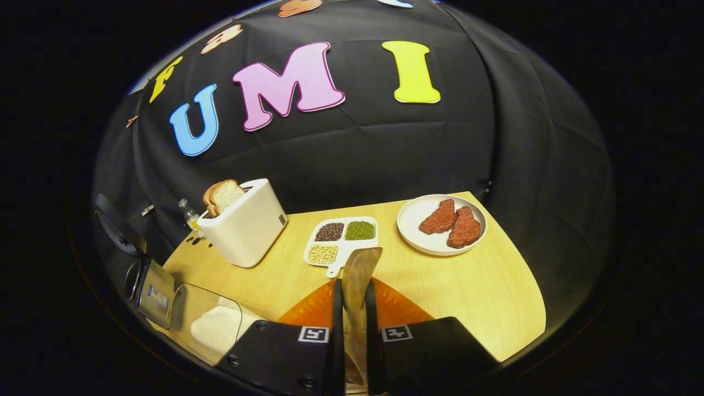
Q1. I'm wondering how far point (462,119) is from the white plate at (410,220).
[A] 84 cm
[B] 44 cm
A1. B

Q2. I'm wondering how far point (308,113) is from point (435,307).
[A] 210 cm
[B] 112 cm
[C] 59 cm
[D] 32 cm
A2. C

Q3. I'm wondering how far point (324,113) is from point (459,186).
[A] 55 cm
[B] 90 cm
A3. A

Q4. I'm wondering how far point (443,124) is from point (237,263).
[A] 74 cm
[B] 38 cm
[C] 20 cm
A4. A

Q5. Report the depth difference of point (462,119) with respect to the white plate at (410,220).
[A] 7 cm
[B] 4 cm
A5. A

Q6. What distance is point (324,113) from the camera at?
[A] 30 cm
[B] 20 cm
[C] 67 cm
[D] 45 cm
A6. D

